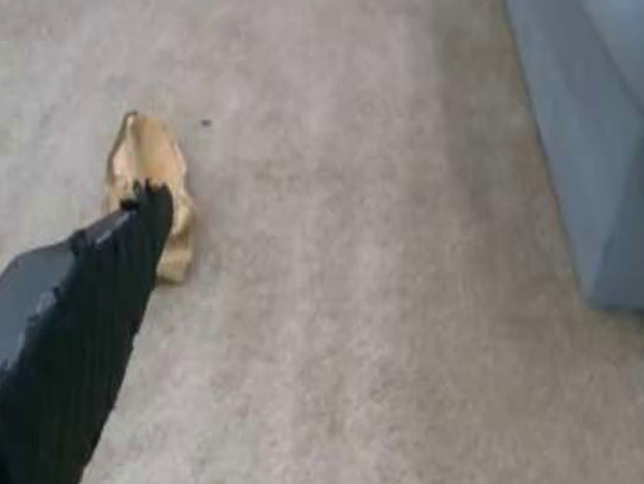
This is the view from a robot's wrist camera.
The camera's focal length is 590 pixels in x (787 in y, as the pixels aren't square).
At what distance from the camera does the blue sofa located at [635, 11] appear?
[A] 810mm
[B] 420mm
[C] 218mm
B

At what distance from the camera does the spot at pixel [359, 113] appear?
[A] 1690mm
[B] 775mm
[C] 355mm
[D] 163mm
B

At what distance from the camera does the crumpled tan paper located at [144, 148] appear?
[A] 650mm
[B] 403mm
A

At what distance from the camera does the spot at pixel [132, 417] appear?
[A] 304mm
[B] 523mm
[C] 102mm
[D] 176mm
B

